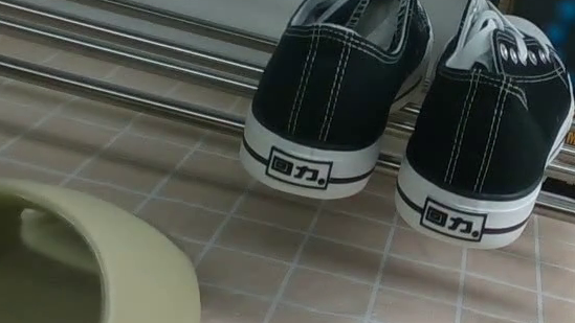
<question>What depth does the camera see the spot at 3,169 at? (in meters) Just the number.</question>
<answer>0.630</answer>
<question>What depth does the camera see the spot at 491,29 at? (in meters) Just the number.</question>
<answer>0.508</answer>
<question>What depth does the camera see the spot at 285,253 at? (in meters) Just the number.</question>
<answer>0.587</answer>
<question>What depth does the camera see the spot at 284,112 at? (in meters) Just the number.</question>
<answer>0.502</answer>
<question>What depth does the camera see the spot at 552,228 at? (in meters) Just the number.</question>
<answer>0.678</answer>
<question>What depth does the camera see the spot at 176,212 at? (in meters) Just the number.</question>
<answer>0.613</answer>
